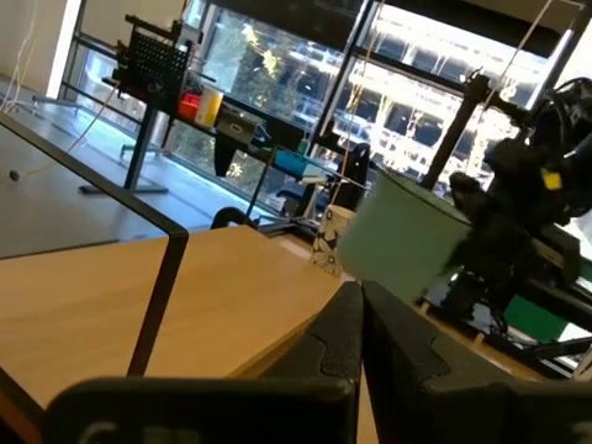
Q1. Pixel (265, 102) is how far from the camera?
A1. approximately 367.0 cm

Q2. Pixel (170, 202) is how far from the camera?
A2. approximately 315.6 cm

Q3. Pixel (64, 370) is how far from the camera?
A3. approximately 25.3 cm

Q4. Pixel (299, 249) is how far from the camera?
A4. approximately 76.7 cm

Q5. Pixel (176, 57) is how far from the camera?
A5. approximately 218.7 cm

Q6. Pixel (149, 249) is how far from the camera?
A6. approximately 43.7 cm

